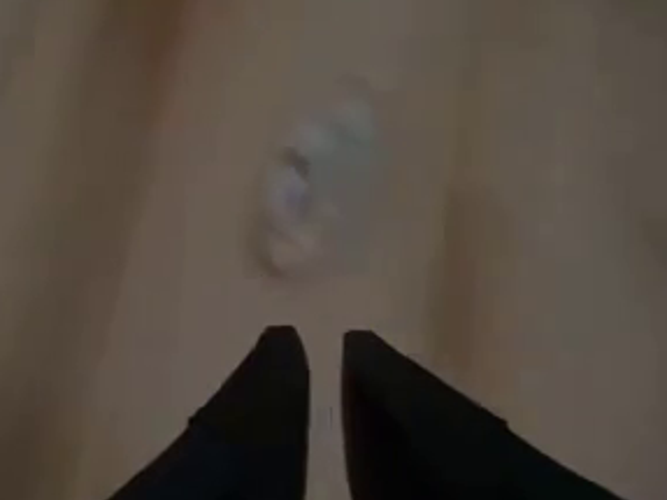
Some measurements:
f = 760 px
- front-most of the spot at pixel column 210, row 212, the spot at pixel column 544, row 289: the spot at pixel column 210, row 212
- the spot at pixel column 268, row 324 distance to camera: 242 millimetres
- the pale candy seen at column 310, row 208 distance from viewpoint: 260 millimetres
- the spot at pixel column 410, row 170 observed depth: 283 millimetres
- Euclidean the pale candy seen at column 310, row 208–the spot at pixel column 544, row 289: 101 millimetres
